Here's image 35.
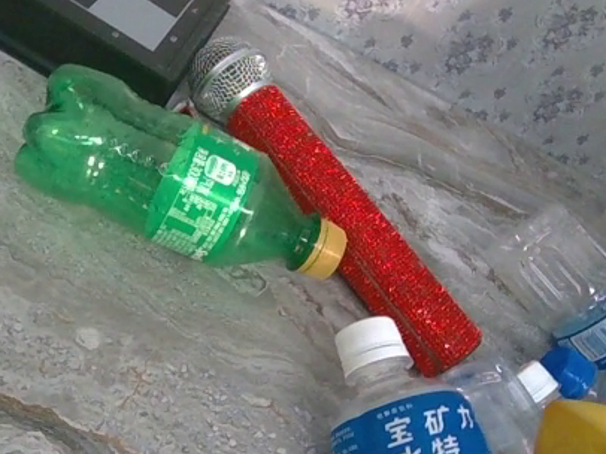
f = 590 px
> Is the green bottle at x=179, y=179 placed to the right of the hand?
no
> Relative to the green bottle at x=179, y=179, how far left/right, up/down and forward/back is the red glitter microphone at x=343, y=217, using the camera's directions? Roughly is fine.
8 cm to the right, 2 cm down, 7 cm forward
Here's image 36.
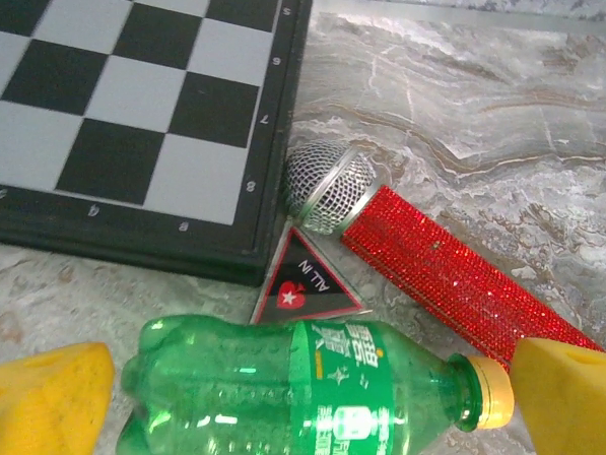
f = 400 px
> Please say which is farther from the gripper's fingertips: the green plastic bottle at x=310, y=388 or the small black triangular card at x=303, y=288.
the small black triangular card
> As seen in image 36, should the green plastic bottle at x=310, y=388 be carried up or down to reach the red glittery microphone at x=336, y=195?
up
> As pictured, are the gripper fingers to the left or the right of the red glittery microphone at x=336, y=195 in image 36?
left
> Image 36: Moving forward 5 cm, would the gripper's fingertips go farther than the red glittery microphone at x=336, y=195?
no
